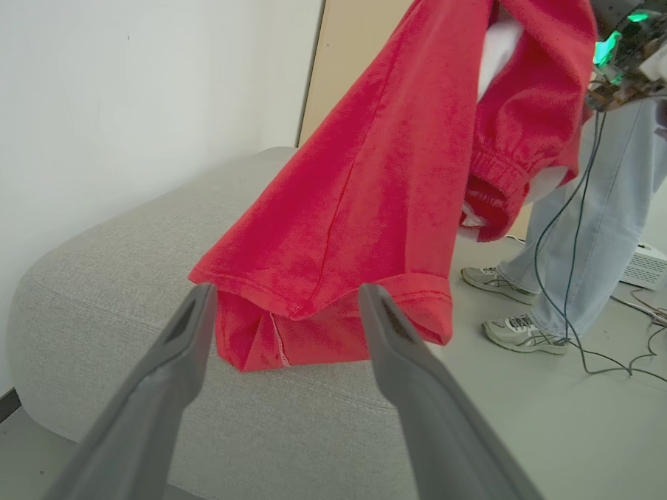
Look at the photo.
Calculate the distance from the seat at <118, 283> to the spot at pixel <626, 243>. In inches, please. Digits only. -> 40.6
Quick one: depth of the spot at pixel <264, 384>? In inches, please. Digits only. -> 14.0
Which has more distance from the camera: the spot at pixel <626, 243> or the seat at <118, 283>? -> spot at pixel <626, 243>
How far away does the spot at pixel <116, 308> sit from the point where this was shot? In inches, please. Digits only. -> 14.4
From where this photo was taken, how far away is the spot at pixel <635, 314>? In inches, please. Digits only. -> 55.0
